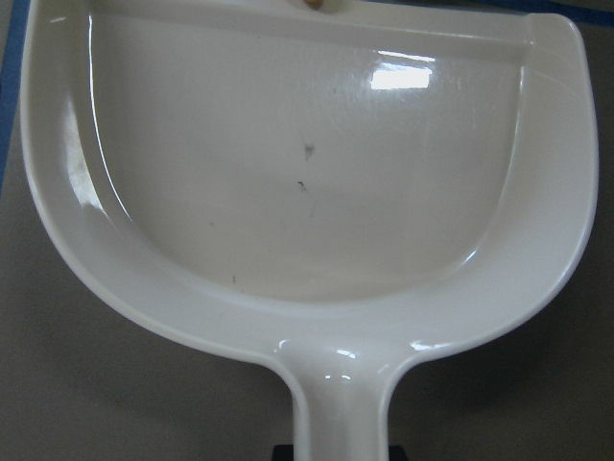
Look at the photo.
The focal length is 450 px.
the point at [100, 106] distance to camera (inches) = 8.0
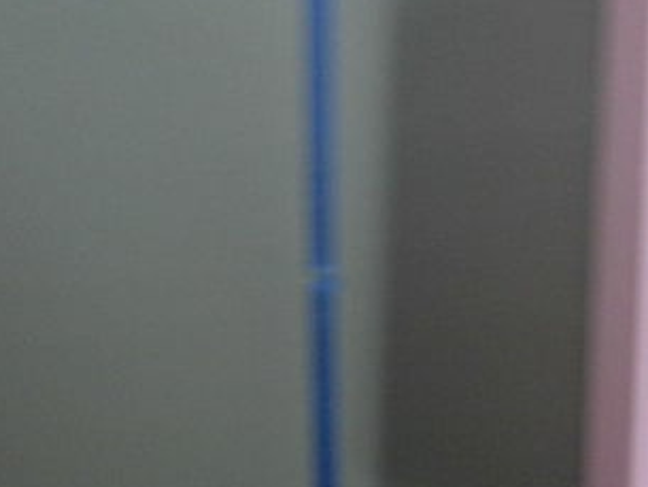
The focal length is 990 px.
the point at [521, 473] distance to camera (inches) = 15.3
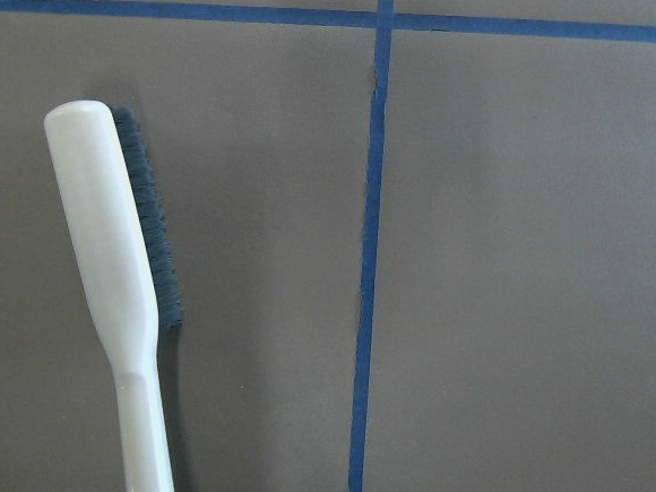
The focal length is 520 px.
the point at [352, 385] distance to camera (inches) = 14.1
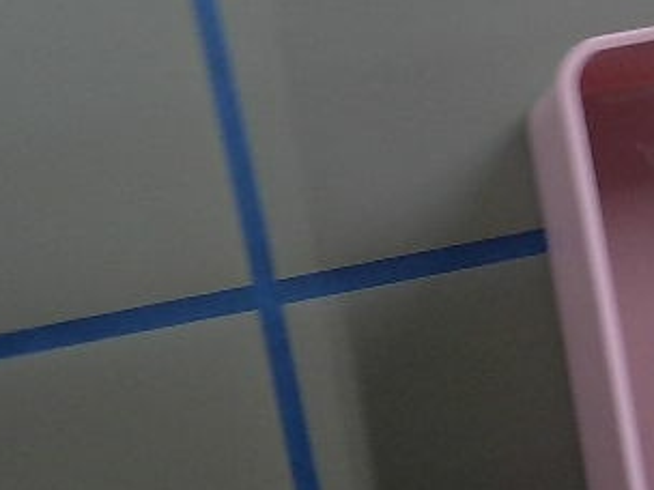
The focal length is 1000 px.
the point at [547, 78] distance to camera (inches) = 15.3
